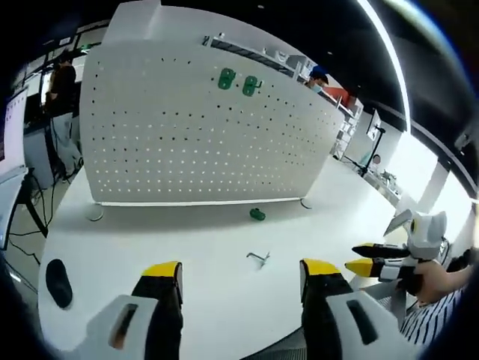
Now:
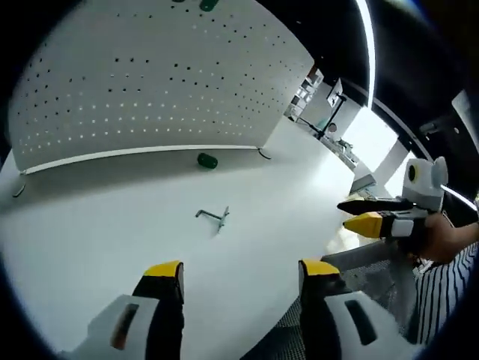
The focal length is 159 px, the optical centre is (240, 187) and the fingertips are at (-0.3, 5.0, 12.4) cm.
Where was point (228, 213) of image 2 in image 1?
[269, 255]
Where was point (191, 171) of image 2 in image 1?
[243, 222]
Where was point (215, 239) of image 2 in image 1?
[257, 274]
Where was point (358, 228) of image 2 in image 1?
[355, 269]
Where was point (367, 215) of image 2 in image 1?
[363, 260]
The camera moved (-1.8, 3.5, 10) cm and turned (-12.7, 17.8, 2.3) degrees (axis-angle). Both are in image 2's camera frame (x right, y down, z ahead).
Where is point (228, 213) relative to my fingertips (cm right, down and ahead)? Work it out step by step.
In image 1: (269, 255)
Lens distortion: small
Without the rotation = (269, 255) rotated by (12.7, -17.8, -2.3) degrees = (221, 216)
Parallax in x = 221 - 228 = -7 px, too small to triangulate
Estimated depth: about 25.8 cm
Right of the camera = (x - centre x) * depth / focal length = (228 - 240) * 25.8 / 159 = -1.9 cm
Down from the camera = (y - centre y) * depth / focal length = (213 - 187) * 25.8 / 159 = 4.2 cm
From the fingertips = (right, down, depth) - fingertips = (-1.9, 4.2, 25.8) - (-0.3, 5.0, 12.4) = (-1.6, -0.8, 13.4) cm
Between the fingers? no
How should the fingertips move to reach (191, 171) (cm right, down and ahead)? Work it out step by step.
In image 1: (243, 222)
Lens distortion: too large to triangulate
Estimated depth: about 29.9 cm
Right of the camera: about -9.7 cm
Down from the camera: about -3.1 cm
From the fingertips = (right, down, depth) - fingertips = (-9.7, -3.1, 29.9) - (-0.3, 5.0, 12.4) = (-9.4, -8.1, 17.5) cm
Between the fingers? no
